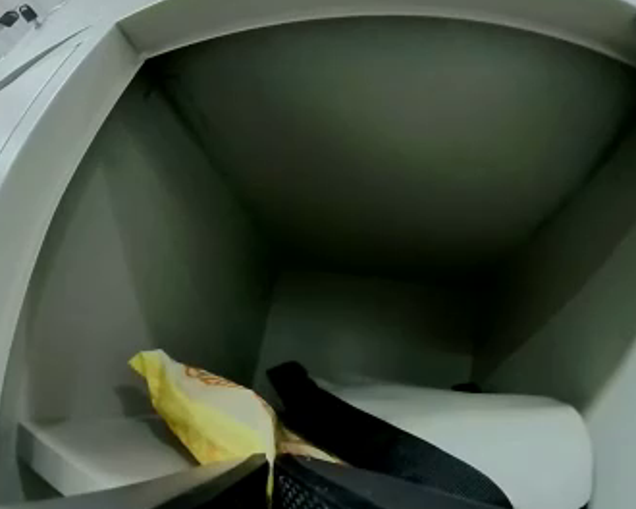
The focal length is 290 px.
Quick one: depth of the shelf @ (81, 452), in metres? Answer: 0.087 metres
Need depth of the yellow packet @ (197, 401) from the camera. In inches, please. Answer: 4.5 inches
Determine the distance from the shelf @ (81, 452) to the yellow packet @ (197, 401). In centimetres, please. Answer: 6.3 centimetres
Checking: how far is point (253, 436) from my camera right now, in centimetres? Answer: 10.3 centimetres
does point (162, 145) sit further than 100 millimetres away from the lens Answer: yep
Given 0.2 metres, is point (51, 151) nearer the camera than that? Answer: yep
